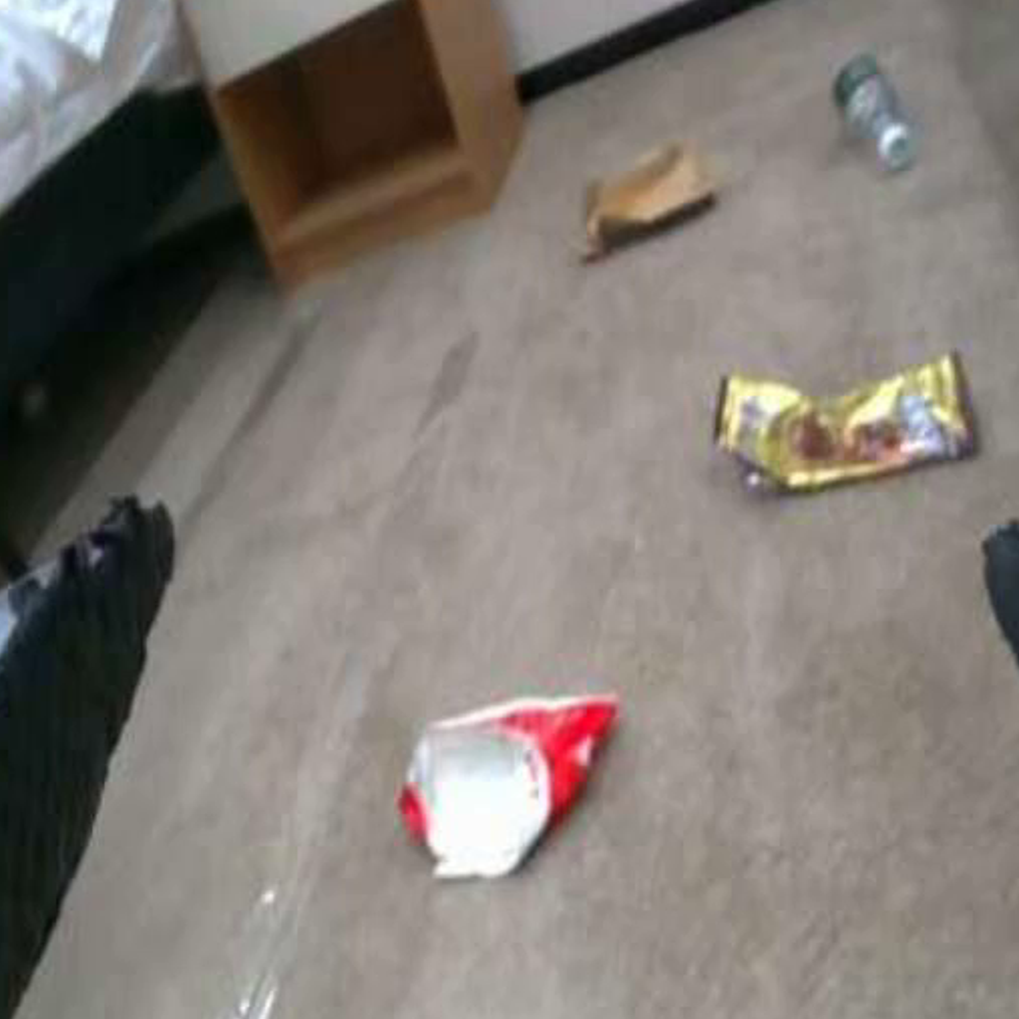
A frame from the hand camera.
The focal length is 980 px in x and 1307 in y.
1. Planning a pinch grasp: is the red-and-white crushed packet narrower than the 0.27 metres finger gap?
Yes
2. Which one is closer up, the small bottle or the red-and-white crushed packet?
The red-and-white crushed packet
